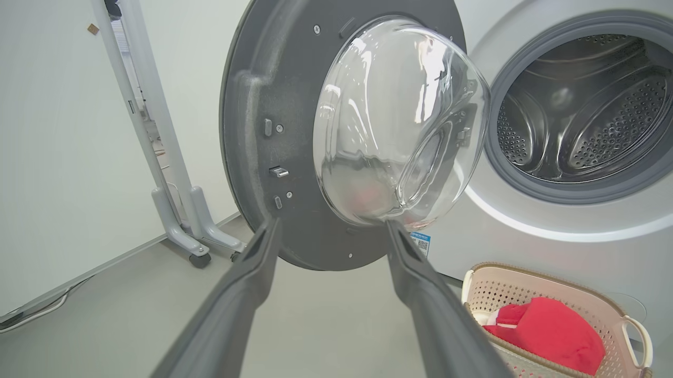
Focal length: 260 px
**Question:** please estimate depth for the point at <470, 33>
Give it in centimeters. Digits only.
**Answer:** 43.6

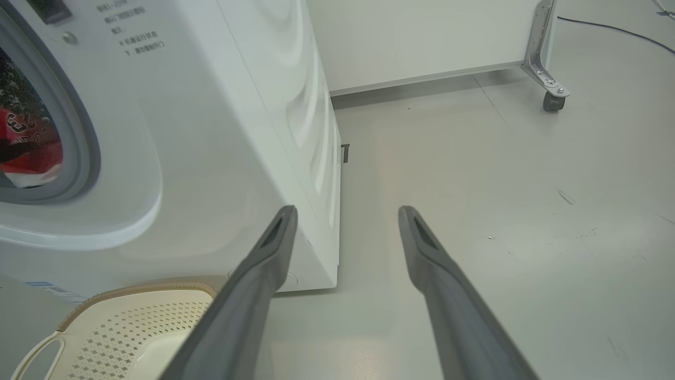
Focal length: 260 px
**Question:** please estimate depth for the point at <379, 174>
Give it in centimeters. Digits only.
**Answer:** 64.4

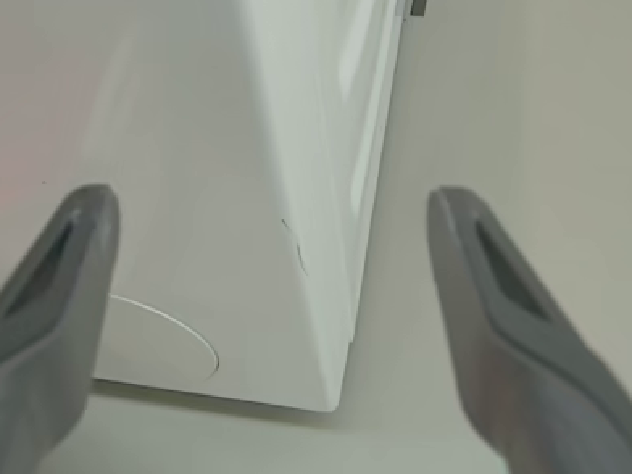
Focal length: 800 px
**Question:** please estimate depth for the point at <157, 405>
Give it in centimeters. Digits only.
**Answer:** 46.0

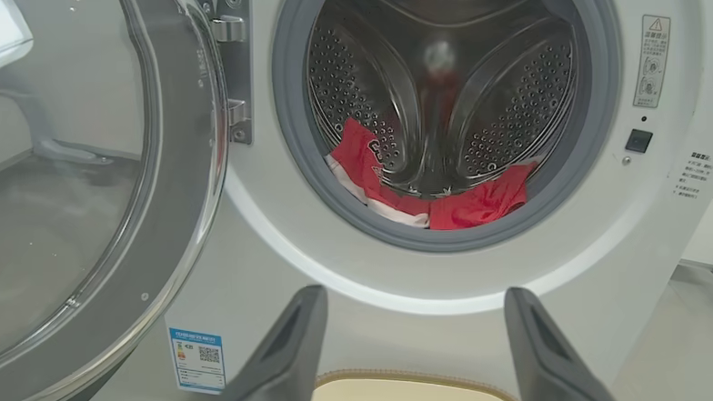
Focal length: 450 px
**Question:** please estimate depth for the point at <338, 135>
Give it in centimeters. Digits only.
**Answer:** 50.5

